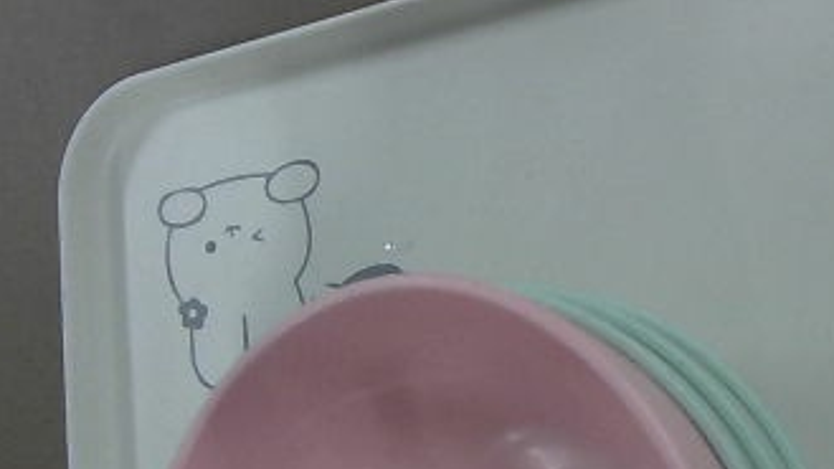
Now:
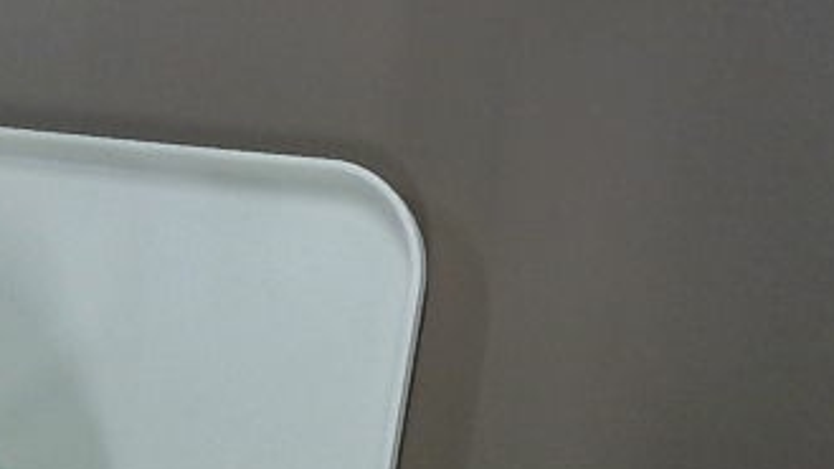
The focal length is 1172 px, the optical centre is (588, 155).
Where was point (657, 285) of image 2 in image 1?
out of view
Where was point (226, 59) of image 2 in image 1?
out of view
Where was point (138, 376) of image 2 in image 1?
[730, 201]
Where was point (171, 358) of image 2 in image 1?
[766, 165]
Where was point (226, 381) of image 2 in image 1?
out of view
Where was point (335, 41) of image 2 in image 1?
out of view
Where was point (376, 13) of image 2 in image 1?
out of view
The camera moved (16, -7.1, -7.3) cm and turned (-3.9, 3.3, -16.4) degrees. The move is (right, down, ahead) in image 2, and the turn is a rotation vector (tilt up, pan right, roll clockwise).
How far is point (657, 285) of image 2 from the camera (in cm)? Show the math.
In image 1: out of view, so can't triangulate
Depth ≈ 33.1 cm
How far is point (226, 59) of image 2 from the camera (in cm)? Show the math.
In image 1: out of view, so can't triangulate
Depth ≈ 38.5 cm
